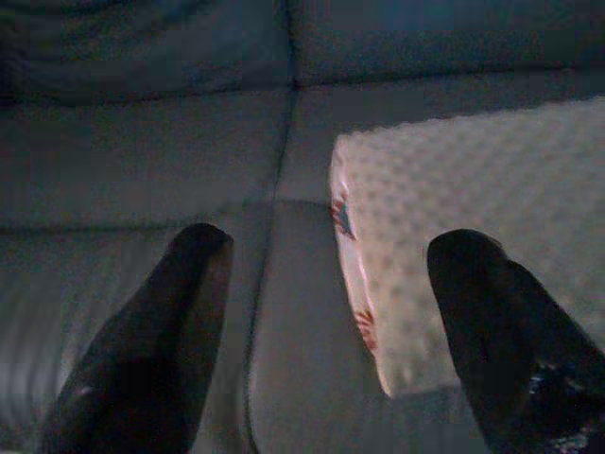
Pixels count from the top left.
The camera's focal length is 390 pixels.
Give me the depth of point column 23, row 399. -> 30.6 centimeters
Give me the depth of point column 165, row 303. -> 6.6 centimeters
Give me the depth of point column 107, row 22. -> 56.2 centimeters
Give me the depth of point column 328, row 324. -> 29.9 centimeters
